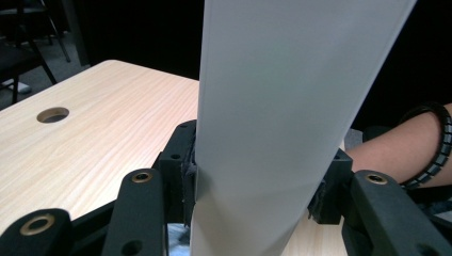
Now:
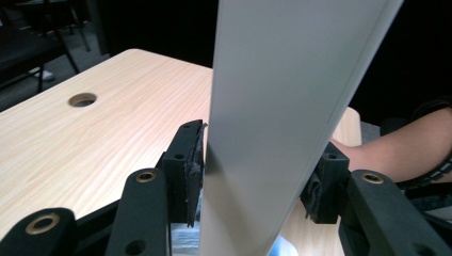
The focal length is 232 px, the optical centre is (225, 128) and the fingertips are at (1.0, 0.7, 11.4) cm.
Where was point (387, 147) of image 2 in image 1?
[374, 151]
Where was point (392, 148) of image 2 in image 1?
[379, 152]
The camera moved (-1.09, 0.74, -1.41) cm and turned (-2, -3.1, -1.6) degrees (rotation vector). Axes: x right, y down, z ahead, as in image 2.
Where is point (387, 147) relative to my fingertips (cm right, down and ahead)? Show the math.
In image 1: (374, 151)
Lens distortion: small
With the camera's turn undone = (374, 151) rotated by (2, 3.1, 1.6) degrees = (391, 148)
Disparity in x = 391 - 387 = 4 px, too small to triangulate
Depth ~ 28.4 cm
Right of the camera ~ 20.0 cm
Down from the camera ~ 2.4 cm
Offset = (right, down, depth) - fingertips = (20.0, 2.4, 28.4) - (1.0, 0.7, 11.4) = (19.0, 1.7, 17.0) cm
Between the fingers? no
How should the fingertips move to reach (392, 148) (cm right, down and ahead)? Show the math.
In image 1: (379, 152)
Lens distortion: small
With the camera's turn undone = (379, 152) rotated by (2, 3.1, 1.6) degrees = (397, 149)
Disparity in x = 397 - 392 = 5 px, too small to triangulate
Depth ~ 28.2 cm
Right of the camera ~ 20.5 cm
Down from the camera ~ 2.5 cm
Offset = (right, down, depth) - fingertips = (20.5, 2.5, 28.2) - (1.0, 0.7, 11.4) = (19.5, 1.8, 16.8) cm
Between the fingers? no
